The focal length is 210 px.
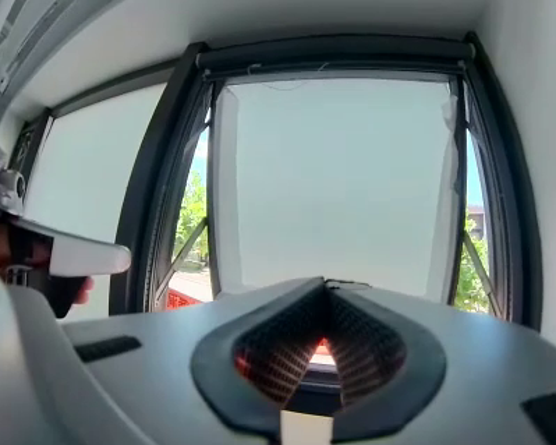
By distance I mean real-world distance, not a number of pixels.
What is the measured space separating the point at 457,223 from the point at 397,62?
492 mm

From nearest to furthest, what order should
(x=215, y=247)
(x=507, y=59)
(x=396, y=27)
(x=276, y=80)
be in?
(x=507, y=59) → (x=396, y=27) → (x=276, y=80) → (x=215, y=247)

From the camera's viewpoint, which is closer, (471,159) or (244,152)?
(471,159)

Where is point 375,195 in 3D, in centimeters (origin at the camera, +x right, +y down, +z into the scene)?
(28.4, -7.1, 57.0)

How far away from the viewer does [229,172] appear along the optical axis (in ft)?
2.322

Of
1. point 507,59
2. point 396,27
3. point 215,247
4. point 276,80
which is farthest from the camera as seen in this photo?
point 215,247

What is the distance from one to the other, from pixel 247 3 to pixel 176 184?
1.836 feet

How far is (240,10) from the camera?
0.433 meters

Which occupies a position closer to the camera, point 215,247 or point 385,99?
point 385,99

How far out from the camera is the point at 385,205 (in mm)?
565

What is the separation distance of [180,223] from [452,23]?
1.025 m

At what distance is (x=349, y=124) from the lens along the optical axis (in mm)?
552

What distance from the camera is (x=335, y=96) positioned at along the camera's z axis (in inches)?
21.56

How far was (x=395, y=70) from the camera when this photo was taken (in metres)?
0.412

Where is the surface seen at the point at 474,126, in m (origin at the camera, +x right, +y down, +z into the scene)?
(0.511, -0.232, 0.362)

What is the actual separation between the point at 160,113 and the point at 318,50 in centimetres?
48.8

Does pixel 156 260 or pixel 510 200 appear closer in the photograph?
pixel 510 200

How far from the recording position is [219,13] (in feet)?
1.471

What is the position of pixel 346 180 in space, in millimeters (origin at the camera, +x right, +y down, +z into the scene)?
(200, -120, 590)

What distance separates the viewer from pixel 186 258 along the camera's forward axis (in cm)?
73.0

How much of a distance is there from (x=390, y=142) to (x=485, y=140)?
10.33 inches

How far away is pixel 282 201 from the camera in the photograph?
2.197 ft

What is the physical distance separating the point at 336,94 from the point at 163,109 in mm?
527
